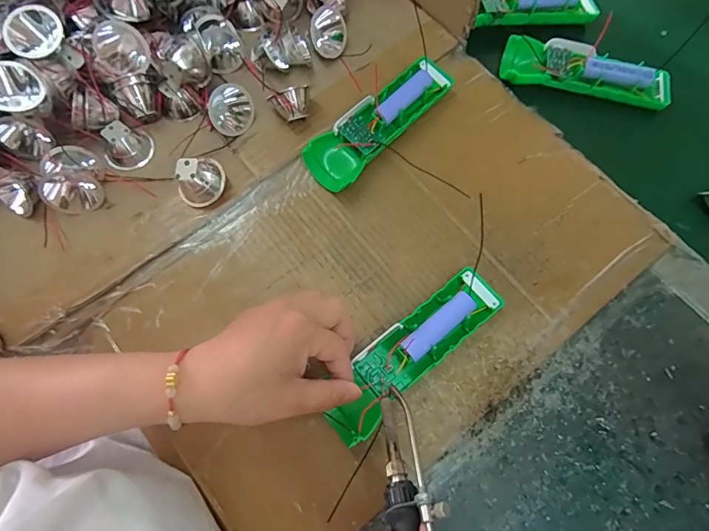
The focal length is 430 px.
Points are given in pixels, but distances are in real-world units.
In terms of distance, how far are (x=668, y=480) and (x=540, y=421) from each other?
92mm

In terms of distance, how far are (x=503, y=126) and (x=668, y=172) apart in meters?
0.288

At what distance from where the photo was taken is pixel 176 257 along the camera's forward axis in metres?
0.358

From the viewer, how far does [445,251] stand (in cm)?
35.6

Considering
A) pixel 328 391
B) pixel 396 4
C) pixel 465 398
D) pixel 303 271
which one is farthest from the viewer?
pixel 396 4

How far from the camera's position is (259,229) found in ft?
1.210

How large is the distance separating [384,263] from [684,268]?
0.801 ft

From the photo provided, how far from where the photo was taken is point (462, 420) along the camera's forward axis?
320 mm

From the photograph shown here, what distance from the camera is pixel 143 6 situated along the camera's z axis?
0.374 metres

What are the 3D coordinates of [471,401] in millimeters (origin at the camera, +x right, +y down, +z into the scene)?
(89, 103, 324)

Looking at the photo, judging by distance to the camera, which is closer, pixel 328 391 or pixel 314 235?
pixel 328 391

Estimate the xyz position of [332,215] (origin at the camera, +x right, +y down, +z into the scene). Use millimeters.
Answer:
(-19, -44, 376)

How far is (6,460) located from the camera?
9.49 inches

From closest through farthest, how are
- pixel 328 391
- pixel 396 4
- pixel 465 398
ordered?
pixel 328 391 < pixel 465 398 < pixel 396 4

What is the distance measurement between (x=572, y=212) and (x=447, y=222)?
0.105 metres

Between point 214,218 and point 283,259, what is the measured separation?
0.069 meters

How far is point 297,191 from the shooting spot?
38.1cm

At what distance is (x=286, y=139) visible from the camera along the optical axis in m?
0.391

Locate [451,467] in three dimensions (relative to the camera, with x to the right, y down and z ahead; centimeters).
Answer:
(7.2, 14.9, 31.6)

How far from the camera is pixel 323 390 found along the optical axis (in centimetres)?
28.1

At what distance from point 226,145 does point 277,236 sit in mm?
98

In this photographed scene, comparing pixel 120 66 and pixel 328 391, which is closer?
pixel 328 391
